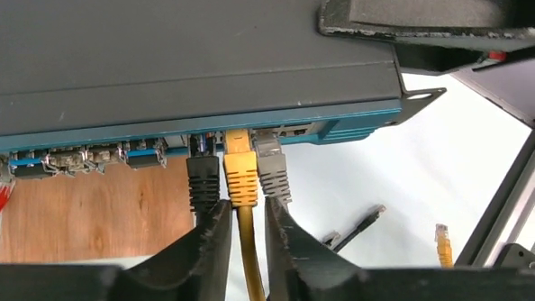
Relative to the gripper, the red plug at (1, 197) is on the left.
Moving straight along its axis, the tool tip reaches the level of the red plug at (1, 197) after 14.6 cm.
